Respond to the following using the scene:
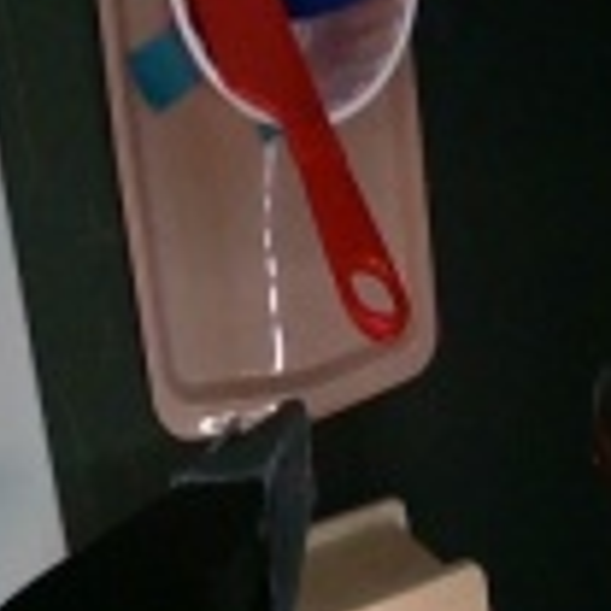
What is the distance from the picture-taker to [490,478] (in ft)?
1.647

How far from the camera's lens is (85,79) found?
44.3cm

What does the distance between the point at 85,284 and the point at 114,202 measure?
32 mm

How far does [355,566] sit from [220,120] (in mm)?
173

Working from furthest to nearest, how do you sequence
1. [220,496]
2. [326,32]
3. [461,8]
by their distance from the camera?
[461,8]
[326,32]
[220,496]

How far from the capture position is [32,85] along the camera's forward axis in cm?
43.7

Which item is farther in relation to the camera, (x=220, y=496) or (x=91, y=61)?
(x=91, y=61)

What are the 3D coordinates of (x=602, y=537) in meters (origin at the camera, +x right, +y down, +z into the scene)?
(0.173, 0.101, 0.521)

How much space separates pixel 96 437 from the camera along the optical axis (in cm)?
44.9

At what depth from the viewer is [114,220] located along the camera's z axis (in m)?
0.448

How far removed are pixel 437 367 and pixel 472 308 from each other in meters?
0.031

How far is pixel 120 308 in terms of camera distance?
1.475 feet

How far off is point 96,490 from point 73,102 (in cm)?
13.6

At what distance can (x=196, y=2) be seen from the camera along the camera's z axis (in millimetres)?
386

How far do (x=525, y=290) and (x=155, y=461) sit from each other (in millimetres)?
209

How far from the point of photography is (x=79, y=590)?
94mm

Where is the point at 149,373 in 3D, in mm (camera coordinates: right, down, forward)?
(-73, 24, 449)

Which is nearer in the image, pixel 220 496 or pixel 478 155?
pixel 220 496

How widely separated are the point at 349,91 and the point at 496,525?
0.222 m

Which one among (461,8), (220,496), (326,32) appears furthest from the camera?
(461,8)

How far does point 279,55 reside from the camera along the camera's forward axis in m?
0.367

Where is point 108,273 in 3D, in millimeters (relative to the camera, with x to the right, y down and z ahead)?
(-91, -11, 447)

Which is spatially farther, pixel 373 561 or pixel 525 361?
pixel 525 361
